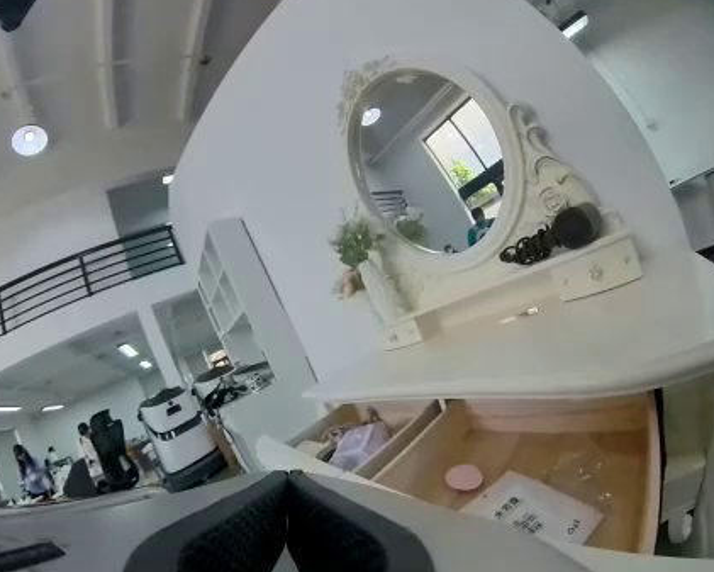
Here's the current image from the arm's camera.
Estimate the distance from the camera to the point at column 490, row 240.
2.2 ft
closer one? the point at column 243, row 194 / the point at column 133, row 216
the point at column 243, row 194
How far is the point at column 189, row 459 from where the picture was taken?
5.8 ft
